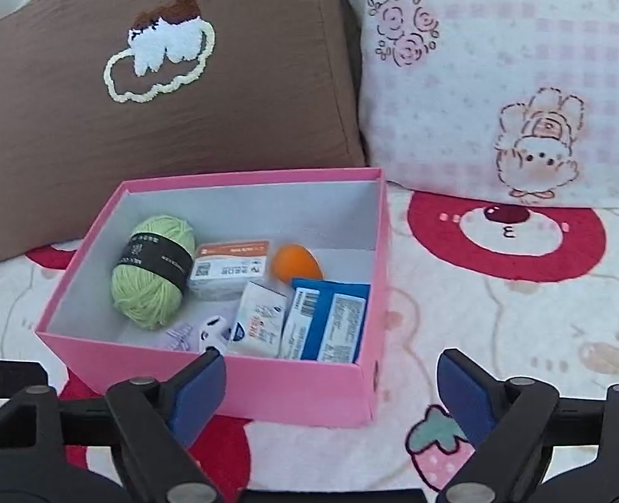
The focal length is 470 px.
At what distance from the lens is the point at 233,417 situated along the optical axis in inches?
14.60

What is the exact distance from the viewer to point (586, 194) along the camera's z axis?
1.449 ft

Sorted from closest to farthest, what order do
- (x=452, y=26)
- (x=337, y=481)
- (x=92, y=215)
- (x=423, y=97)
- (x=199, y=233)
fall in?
(x=337, y=481)
(x=452, y=26)
(x=423, y=97)
(x=199, y=233)
(x=92, y=215)

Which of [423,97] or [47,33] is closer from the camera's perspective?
[423,97]

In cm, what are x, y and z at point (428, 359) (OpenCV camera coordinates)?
(10.1, 9.2, 38.5)

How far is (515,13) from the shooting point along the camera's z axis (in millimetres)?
363

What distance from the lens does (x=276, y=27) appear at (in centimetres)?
42.7

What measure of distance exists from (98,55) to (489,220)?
49.0cm

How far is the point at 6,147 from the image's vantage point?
1.831 feet

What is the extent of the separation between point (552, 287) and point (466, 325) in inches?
3.78

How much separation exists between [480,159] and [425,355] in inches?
8.40

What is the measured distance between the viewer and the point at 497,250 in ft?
1.474

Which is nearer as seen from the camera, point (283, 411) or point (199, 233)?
point (283, 411)

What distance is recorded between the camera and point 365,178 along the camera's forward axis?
16.28 inches

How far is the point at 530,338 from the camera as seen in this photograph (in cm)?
37.3

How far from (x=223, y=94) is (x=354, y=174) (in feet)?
0.549

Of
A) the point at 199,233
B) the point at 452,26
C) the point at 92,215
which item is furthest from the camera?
the point at 92,215

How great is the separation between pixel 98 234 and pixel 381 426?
332mm

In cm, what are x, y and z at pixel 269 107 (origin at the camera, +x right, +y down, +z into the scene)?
(-4.1, -14.7, 46.6)

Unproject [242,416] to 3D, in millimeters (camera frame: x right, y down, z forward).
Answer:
(-54, 132, 360)

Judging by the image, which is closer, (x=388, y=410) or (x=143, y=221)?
(x=388, y=410)

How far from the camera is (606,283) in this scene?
388mm

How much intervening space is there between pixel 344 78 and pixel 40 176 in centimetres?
41.5
